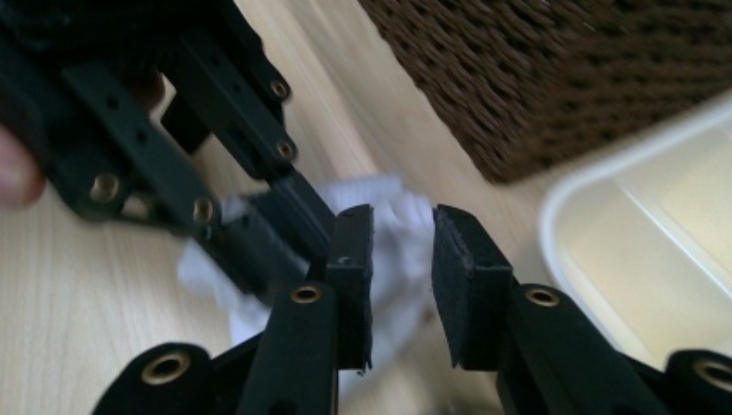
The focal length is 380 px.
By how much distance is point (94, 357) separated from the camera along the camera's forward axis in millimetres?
149

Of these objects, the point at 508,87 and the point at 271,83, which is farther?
the point at 508,87

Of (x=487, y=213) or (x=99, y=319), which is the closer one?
(x=99, y=319)

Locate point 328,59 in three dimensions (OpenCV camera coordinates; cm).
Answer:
(-2.4, -9.6, 24.5)

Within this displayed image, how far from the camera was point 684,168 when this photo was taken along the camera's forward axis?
0.171m

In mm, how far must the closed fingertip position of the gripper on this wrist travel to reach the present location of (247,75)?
74

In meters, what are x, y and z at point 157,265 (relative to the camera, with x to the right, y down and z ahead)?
(-0.094, 0.026, 0.169)

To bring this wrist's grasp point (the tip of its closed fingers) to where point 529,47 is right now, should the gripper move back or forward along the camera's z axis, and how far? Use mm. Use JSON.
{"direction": "forward", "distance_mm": 29}

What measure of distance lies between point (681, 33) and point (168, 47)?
0.188 meters

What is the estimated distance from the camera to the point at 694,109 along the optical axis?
222 mm

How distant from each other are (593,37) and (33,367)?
0.240 metres

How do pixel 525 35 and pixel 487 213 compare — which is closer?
pixel 525 35

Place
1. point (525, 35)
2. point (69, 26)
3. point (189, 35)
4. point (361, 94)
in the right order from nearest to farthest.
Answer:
point (69, 26), point (189, 35), point (525, 35), point (361, 94)

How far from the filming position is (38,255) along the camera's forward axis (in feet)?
0.558

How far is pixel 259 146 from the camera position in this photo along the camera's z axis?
0.407ft

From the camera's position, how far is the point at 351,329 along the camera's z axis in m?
0.071

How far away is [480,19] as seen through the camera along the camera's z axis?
0.161m

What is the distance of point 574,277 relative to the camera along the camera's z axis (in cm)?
16.9

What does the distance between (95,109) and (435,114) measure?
6.79 inches

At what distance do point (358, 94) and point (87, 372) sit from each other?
18.9 centimetres

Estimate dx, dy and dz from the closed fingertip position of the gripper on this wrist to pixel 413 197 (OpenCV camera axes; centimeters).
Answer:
(1.3, -1.1, 5.7)

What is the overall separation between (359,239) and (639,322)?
0.148 m

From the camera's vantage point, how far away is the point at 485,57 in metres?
0.167

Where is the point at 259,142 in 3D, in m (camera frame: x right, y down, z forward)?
(-0.035, -0.021, 0.123)

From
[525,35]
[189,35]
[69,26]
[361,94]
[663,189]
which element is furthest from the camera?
[361,94]

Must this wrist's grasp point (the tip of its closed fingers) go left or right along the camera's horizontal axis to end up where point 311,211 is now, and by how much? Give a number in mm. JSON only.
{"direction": "left", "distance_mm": 26}

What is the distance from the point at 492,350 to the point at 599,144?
0.576ft
